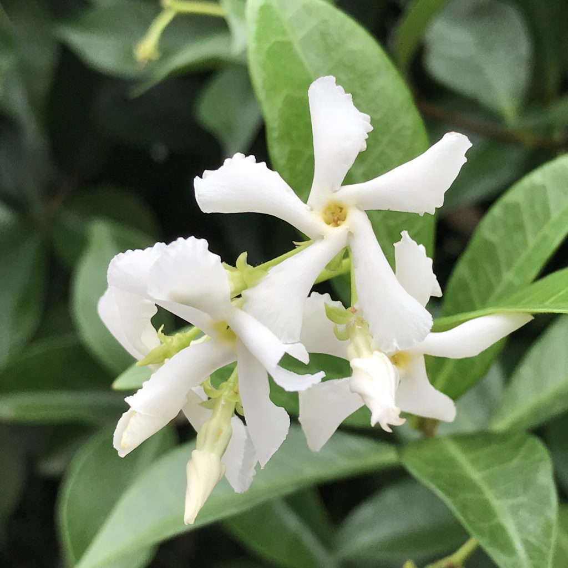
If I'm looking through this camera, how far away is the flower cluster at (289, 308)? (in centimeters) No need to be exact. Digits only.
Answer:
8
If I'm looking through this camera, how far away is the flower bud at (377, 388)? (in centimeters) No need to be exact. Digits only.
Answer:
8
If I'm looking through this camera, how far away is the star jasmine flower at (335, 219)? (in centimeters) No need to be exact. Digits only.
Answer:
9
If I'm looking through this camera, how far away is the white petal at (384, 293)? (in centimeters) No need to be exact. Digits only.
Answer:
9
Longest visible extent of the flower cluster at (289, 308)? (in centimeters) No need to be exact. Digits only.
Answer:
4
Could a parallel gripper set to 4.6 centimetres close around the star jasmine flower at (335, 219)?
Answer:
Yes
